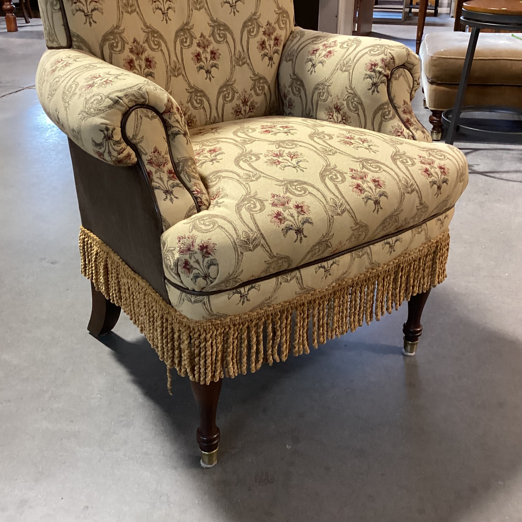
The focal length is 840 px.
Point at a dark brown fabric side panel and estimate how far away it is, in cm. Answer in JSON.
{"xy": [120, 214], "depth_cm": 165.5}
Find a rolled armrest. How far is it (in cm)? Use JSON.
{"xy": [139, 132], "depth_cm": 148.4}
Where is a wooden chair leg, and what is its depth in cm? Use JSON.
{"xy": [207, 421], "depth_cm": 166.6}
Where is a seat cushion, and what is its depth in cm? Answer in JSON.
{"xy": [302, 198], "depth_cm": 157.6}
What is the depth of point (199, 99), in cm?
197.7
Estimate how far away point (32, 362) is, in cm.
198.8
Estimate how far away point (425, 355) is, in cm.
204.4
